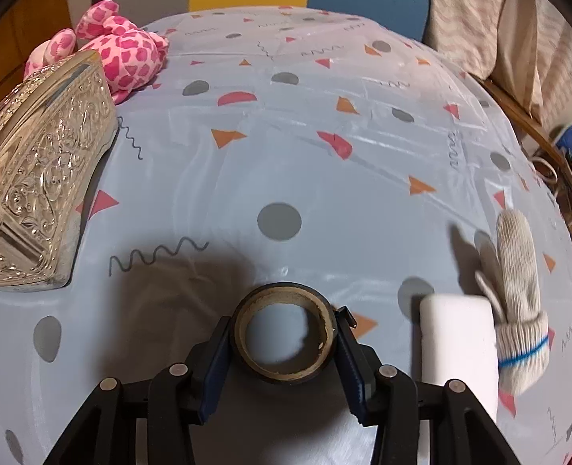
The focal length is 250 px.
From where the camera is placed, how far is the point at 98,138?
14.2 cm

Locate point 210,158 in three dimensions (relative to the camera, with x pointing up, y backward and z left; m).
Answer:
(0.056, -0.173, 0.056)

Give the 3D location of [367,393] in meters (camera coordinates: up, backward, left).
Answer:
(-0.051, -0.064, -0.027)

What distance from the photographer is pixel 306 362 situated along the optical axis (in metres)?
0.110

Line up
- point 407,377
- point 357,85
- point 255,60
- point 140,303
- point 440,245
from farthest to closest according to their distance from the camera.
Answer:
1. point 255,60
2. point 357,85
3. point 440,245
4. point 140,303
5. point 407,377

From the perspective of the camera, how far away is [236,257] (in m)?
0.136

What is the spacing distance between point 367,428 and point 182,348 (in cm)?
10.6

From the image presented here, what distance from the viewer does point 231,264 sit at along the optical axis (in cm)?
13.4

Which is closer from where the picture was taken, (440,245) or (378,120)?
(440,245)

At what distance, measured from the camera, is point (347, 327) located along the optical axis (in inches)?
3.99

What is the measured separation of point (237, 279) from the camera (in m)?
0.130

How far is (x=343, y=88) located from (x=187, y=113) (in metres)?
0.172

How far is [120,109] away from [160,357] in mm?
260

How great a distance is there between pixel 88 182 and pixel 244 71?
0.219m

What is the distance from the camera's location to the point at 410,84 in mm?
265

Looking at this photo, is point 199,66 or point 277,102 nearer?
point 277,102

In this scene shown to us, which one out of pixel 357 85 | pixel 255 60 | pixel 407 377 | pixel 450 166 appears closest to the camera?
pixel 407 377

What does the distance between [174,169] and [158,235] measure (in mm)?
56

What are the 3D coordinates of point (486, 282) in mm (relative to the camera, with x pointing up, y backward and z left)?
(-30, -124, -138)

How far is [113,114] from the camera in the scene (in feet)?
0.535

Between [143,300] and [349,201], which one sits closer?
[143,300]

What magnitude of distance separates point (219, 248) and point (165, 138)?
120mm

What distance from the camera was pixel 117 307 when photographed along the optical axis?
0.112 m
